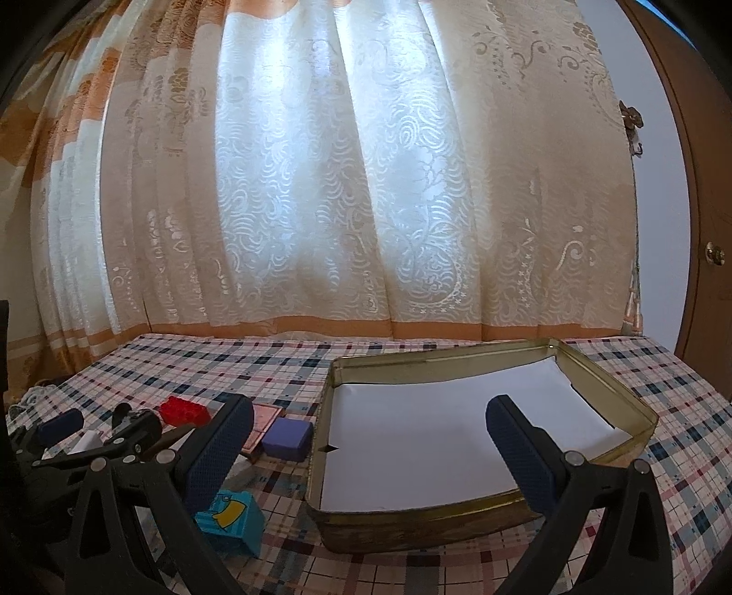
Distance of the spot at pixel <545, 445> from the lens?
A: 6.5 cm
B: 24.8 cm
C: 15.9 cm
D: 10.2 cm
A
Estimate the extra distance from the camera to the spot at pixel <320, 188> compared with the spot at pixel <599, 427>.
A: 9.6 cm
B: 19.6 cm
B
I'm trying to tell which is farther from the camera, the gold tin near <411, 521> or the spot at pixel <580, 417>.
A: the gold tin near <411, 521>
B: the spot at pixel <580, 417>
B
